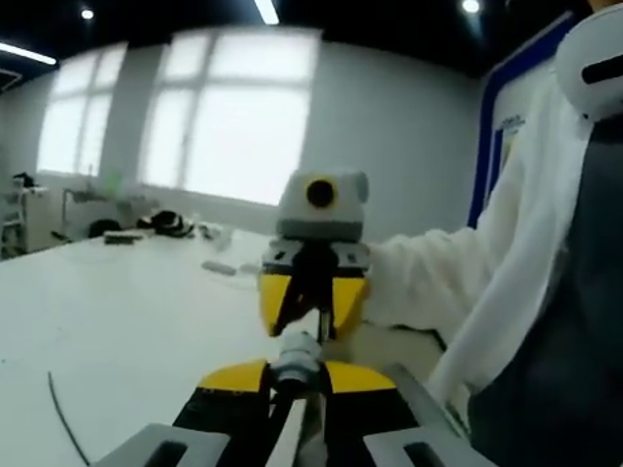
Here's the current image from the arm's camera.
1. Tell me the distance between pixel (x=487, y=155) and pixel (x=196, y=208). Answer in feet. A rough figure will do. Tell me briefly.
~9 feet
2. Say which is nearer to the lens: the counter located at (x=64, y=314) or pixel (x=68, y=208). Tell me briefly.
The counter located at (x=64, y=314), by the look of it.
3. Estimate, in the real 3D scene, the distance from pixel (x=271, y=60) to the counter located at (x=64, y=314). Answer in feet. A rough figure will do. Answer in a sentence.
I get 9 feet.
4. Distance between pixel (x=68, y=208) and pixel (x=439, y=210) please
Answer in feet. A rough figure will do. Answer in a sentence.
I get 13 feet.
